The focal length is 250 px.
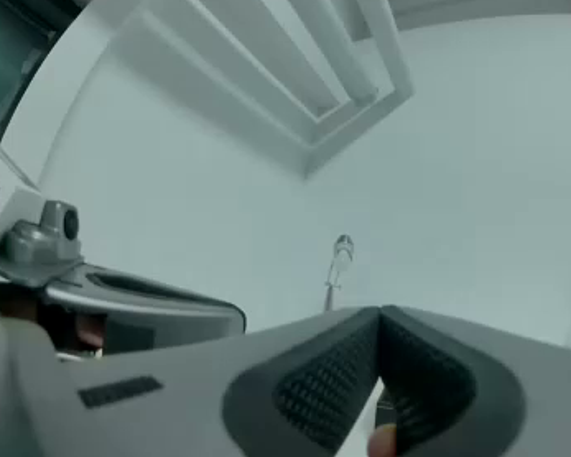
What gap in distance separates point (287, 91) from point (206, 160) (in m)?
0.524

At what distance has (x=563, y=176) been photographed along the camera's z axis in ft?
1.545

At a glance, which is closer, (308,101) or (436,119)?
(436,119)

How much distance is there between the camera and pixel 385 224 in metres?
0.891

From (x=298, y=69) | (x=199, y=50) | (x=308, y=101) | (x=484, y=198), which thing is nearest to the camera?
(x=484, y=198)

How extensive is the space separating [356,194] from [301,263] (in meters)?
0.383

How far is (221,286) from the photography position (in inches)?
35.03

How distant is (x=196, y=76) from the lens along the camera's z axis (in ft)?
2.594

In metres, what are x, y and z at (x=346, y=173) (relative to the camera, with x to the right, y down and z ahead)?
(0.258, -0.239, 1.044)

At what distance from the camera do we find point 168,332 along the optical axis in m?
0.128

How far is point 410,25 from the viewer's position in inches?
40.99

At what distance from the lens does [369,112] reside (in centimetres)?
102.1

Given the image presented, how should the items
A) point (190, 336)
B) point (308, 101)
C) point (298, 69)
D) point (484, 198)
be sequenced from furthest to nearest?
point (308, 101) → point (298, 69) → point (484, 198) → point (190, 336)

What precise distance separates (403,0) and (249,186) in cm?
163.1

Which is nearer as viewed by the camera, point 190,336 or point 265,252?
point 190,336

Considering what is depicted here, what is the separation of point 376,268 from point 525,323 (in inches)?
21.82

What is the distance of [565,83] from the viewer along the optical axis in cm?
44.3

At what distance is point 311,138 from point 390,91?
46.1 centimetres

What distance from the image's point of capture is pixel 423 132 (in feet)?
2.744

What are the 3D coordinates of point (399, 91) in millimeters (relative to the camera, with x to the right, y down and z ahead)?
(475, -611, 908)

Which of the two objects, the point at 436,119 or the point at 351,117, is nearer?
the point at 436,119

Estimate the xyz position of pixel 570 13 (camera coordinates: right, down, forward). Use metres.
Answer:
(1.269, -1.011, 0.366)

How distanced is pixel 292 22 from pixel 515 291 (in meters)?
1.350
